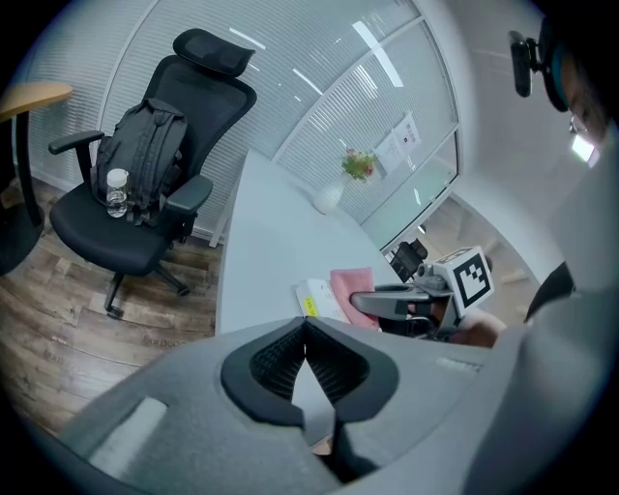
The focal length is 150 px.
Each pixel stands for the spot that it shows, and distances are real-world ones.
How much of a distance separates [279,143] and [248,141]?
181 millimetres

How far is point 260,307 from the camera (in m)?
0.149

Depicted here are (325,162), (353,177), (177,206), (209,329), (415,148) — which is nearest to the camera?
(177,206)

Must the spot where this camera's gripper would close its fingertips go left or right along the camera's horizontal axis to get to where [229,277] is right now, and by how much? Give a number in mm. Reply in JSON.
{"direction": "left", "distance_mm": 95}

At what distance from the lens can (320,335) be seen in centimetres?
8.1

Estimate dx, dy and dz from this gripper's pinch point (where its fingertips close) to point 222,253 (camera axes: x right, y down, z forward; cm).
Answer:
(-12.1, -4.1, 7.0)

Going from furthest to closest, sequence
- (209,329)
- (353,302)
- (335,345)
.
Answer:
(209,329) > (353,302) > (335,345)

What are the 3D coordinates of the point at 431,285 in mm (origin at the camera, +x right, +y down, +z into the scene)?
(169, 56, 159)

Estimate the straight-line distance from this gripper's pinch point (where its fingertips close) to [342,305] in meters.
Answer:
0.106

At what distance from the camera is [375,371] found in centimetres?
4.2

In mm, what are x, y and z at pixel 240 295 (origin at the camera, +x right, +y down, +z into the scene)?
(-72, 55, 144)

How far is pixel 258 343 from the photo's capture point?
0.064 metres

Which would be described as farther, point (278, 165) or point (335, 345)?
point (278, 165)

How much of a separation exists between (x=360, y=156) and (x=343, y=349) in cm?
62.5

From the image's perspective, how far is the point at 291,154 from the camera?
824 millimetres

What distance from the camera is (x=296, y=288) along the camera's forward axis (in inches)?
8.15

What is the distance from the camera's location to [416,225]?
2027mm

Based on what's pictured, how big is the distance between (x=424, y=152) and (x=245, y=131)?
163.2cm

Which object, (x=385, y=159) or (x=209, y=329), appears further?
(x=385, y=159)

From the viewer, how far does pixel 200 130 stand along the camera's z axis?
443 mm

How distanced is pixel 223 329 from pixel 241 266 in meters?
0.079

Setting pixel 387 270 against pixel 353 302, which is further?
pixel 387 270

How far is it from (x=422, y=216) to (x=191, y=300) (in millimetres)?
2877

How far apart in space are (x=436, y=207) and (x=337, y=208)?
6.719 ft

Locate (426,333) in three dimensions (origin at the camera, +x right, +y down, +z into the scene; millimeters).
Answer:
(165, 124, 152)

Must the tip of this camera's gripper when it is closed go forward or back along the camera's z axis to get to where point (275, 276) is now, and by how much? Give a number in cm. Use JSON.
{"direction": "forward", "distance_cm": 8.8}

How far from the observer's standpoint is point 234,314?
125 millimetres
